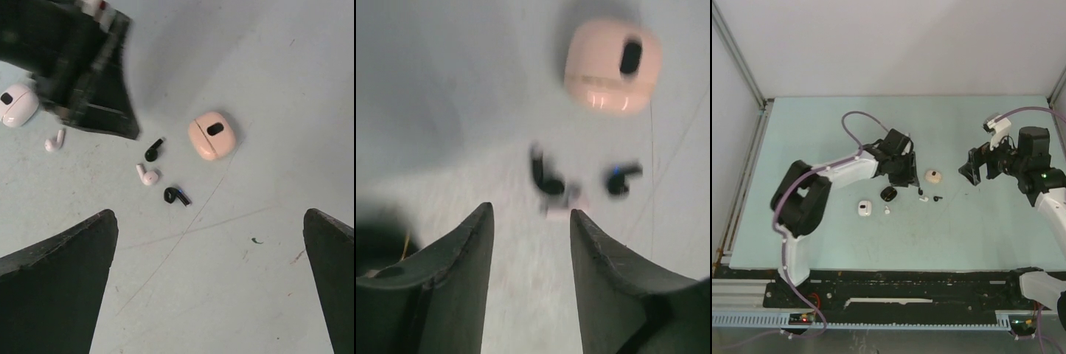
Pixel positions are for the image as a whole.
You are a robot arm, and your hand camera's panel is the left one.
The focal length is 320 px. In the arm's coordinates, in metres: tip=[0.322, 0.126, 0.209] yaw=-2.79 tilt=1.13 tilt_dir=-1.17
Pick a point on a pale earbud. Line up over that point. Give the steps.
Pale earbud: pixel (148, 175)
Where the gripper would land: (231, 239)
Error right in the picture ≈ -0.091 m
Error up in the picture ≈ 0.072 m
Picture right, in the arm's axes = (cos(yaw), sin(yaw)) = (cos(-2.79), sin(-2.79)) = (-0.939, -0.344)
Picture up, in the arm's axes = (-sin(yaw), cos(yaw)) = (0.344, -0.939)
Move = error right · picture right + error up · picture up = -0.091 · (-0.939, -0.344) + 0.072 · (0.344, -0.939) = (0.110, -0.036) m
New position = tip + move = (0.322, 0.126) + (0.110, -0.036) = (0.432, 0.090) m
Distance to move = √(0.110² + (-0.036)²) = 0.116 m
Lined up to begin with (within 0.02 m)? 0.116 ≥ 0.02, so no
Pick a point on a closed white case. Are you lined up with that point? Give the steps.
Closed white case: pixel (15, 105)
Where the gripper would land: (231, 239)
Error right in the picture ≈ -0.257 m
Error up in the picture ≈ 0.162 m
Picture right, in the arm's axes = (cos(yaw), sin(yaw)) = (cos(-2.79), sin(-2.79)) = (-0.939, -0.344)
Picture up, in the arm's axes = (-sin(yaw), cos(yaw)) = (0.344, -0.939)
Move = error right · picture right + error up · picture up = -0.257 · (-0.939, -0.344) + 0.162 · (0.344, -0.939) = (0.297, -0.064) m
New position = tip + move = (0.322, 0.126) + (0.297, -0.064) = (0.619, 0.062) m
Distance to move = √(0.297² + (-0.064)²) = 0.304 m
Lined up (within 0.02 m)? 0.304 ≥ 0.02, so no
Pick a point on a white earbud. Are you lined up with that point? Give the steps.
White earbud: pixel (58, 143)
Where the gripper would land: (231, 239)
Error right in the picture ≈ -0.208 m
Error up in the picture ≈ 0.118 m
Picture right, in the arm's axes = (cos(yaw), sin(yaw)) = (cos(-2.79), sin(-2.79)) = (-0.939, -0.344)
Picture up, in the arm's axes = (-sin(yaw), cos(yaw)) = (0.344, -0.939)
Move = error right · picture right + error up · picture up = -0.208 · (-0.939, -0.344) + 0.118 · (0.344, -0.939) = (0.236, -0.039) m
New position = tip + move = (0.322, 0.126) + (0.236, -0.039) = (0.558, 0.087) m
Distance to move = √(0.236² + (-0.039)²) = 0.239 m
Lined up (within 0.02 m)? 0.239 ≥ 0.02, so no
